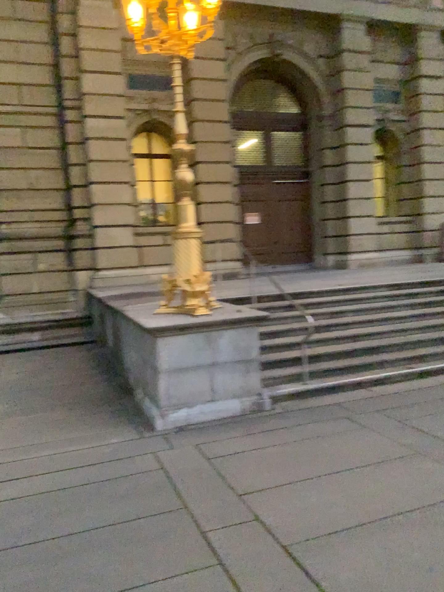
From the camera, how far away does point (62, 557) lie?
119 inches

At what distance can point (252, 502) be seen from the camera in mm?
3576

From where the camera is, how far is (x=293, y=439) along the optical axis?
469 cm

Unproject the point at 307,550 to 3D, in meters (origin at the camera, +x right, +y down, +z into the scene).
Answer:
(0.52, 1.57, 2.95)

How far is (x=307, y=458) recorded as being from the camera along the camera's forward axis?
427cm

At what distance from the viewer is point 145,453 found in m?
4.57

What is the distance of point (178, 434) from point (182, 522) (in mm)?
1653

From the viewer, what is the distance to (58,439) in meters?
4.97

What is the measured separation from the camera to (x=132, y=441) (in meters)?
4.86

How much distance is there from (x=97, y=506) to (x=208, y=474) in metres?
0.92

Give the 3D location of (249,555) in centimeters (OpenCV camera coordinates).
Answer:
(17, 159, 295)

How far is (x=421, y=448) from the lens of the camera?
168 inches

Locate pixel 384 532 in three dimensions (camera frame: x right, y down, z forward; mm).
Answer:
(1021, 1520, 3086)

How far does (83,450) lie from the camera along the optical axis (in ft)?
15.3
